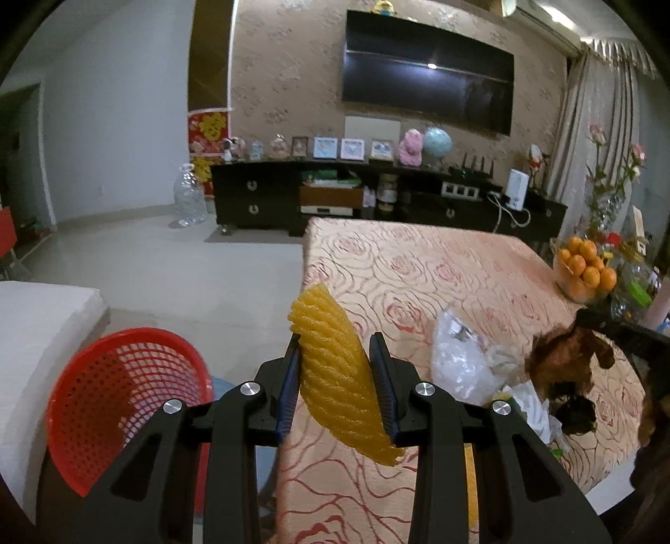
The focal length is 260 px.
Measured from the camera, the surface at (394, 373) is 9 cm away.
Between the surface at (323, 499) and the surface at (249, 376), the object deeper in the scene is the surface at (249, 376).
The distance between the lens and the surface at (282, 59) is 123 cm.
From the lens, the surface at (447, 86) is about 123 cm away.
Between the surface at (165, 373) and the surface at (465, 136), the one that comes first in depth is the surface at (165, 373).
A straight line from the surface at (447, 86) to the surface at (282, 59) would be 110 cm long.
